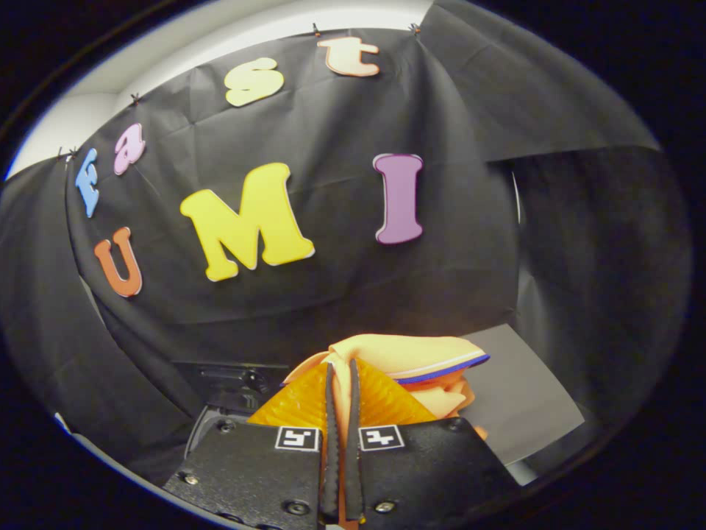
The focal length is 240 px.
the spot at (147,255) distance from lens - 23in
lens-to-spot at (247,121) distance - 20in
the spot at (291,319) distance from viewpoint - 28in
